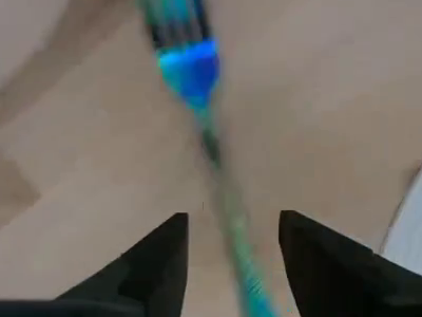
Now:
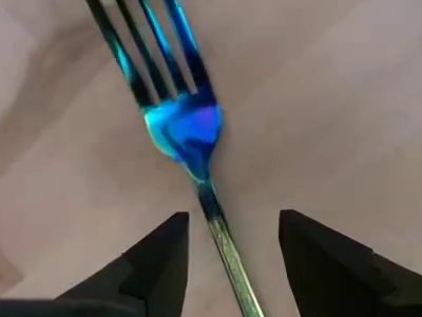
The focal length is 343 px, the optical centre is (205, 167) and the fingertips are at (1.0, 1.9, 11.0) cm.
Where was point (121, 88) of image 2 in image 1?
[142, 32]
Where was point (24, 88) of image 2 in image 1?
[60, 28]
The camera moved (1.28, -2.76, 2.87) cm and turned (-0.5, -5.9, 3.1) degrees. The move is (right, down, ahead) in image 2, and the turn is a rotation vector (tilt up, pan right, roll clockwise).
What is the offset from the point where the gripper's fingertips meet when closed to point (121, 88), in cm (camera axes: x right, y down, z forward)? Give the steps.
Match in image 1: (142, 32)
Lens distortion: small
Without the rotation = (142, 32) rotated by (0.5, 5.9, -3.1) degrees = (171, 33)
Shift in y = 33 - 88 = -55 px
Pixels from centre = 33 - 167 = -134 px
Depth = (focal length * move down - pixels from centre * move ahead) / shift = (343 * (-2.76) - (-134) * 2.87) / (-55) = (-946.68 - (-384.58)) / (-55) = -562.1 / (-55) = 10.2 cm
Right of the camera = (x - centre x) * depth / focal length = (121 - 205) * 10.2 / 343 = -2.5 cm
Down from the camera = (y - centre y) * depth / focal length = (88 - 167) * 10.2 / 343 = -2.3 cm
From the fingertips = (right, down, depth) - fingertips = (-2.5, -2.3, 10.2) - (1.0, 1.9, 11.0) = (-3.5, -4.2, -0.8) cm
Between the fingers? no
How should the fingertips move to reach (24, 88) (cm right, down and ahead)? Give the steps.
Match in image 1: (60, 28)
Lens distortion: small
Without the rotation = (60, 28) rotated by (0.5, 5.9, -3.1) degrees = (93, 37)
Shift in x = 93 - 24 = 69 px
Pixels from centre = 93 - 205 = -112 px
Depth = (focal length * move right - pixels from centre * move ahead) / shift = (343 * 1.28 - (-112) * 2.87) / 69 = (439.04 - (-321.44)) / 69 = 760.48 / 69 = 11.0 cm
Right of the camera = (x - centre x) * depth / focal length = (24 - 205) * 11.0 / 343 = -5.8 cm
Down from the camera = (y - centre y) * depth / focal length = (88 - 167) * 11.0 / 343 = -2.5 cm
From the fingertips = (right, down, depth) - fingertips = (-5.8, -2.5, 11.0) - (1.0, 1.9, 11.0) = (-6.8, -4.4, 0.0) cm
Between the fingers? no
